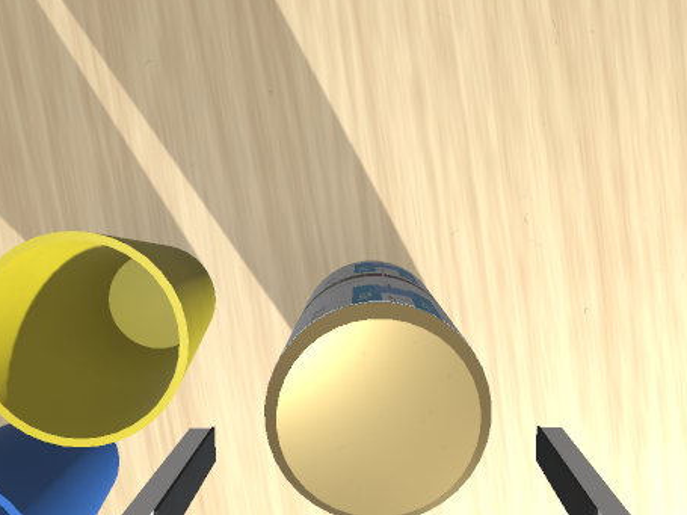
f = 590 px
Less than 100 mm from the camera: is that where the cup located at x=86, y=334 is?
No
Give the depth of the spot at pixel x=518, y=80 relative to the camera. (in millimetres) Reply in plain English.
Around 275 mm.
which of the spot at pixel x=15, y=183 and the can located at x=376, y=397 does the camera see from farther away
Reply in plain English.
The spot at pixel x=15, y=183.
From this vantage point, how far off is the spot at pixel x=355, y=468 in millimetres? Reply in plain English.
About 169 mm from the camera.
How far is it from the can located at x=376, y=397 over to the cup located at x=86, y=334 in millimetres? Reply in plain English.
~157 mm
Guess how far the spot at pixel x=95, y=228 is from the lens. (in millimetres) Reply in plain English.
I'd estimate 288 mm.
